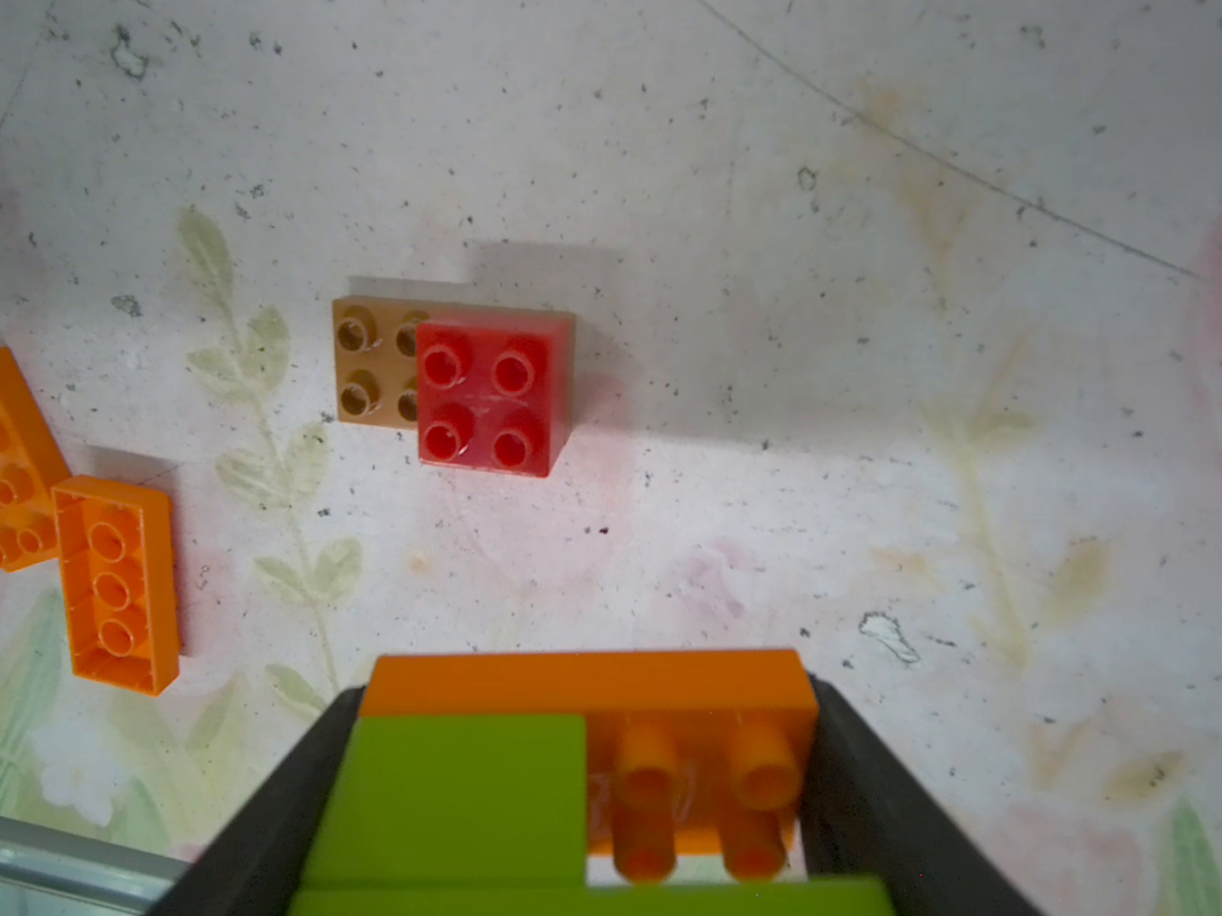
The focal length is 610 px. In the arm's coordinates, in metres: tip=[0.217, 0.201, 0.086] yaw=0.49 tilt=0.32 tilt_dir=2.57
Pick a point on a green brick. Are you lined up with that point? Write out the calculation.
Green brick: pixel (457, 797)
Where the gripper would land: (582, 720)
Error right in the picture ≈ -0.011 m
Error up in the picture ≈ 0.007 m, ignoring height (the point only appears below the landing spot because of the viewpoint)
Picture right, in the arm's axes = (cos(yaw), sin(yaw)) = (cos(0.49), sin(0.49)) = (0.882, 0.471)
Picture up, in the arm's axes = (-sin(yaw), cos(yaw)) = (-0.471, 0.882)
Move = error right × picture right + error up × picture up = -0.011 × (0.882, 0.471) + 0.007 × (-0.471, 0.882) = (-0.013, 0.001) m
Goal = tip + move = (0.217, 0.201) + (-0.013, 0.001) = (0.204, 0.202) m
Distance to move = √((-0.013)² + 0.001²) = 0.013 m
Lined up (within 0.02 m)? 0.013 < 0.02, so yes
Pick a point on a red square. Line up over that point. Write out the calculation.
Red square: pixel (493, 358)
Where the gripper would land: (582, 720)
Error right in the picture ≈ -0.027 m
Error up in the picture ≈ 0.046 m
Picture right, in the arm's axes = (cos(yaw), sin(yaw)) = (cos(0.49), sin(0.49)) = (0.882, 0.471)
Picture up, in the arm's axes = (-sin(yaw), cos(yaw)) = (-0.471, 0.882)
Move = error right × picture right + error up × picture up = -0.027 × (0.882, 0.471) + 0.046 × (-0.471, 0.882) = (-0.045, 0.028) m
Goal = tip + move = (0.217, 0.201) + (-0.045, 0.028) = (0.172, 0.229) m
Distance to move = √((-0.045)² + 0.028²) = 0.053 m
Lined up to begin with (within 0.02 m)? 0.053 ≥ 0.02, so no
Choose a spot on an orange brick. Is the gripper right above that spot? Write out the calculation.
Orange brick: pixel (115, 519)
Where the gripper would land: (582, 720)
Error right in the picture ≈ -0.155 m
Error up in the picture ≈ -0.008 m, ignoring height (the point only appears above the landing spot because of the viewpoint)
Picture right, in the arm's axes = (cos(yaw), sin(yaw)) = (cos(0.49), sin(0.49)) = (0.882, 0.471)
Picture up, in the arm's axes = (-sin(yaw), cos(yaw)) = (-0.471, 0.882)
Move = error right × picture right + error up × picture up = -0.155 × (0.882, 0.471) + (-0.008) × (-0.471, 0.882) = (-0.133, -0.080) m
Goal = tip + move = (0.217, 0.201) + (-0.133, -0.080) = (0.084, 0.121) m
Distance to move = √((-0.133)² + (-0.080)²) = 0.155 m
Lined up (within 0.02 m)? 0.155 ≥ 0.02, so no
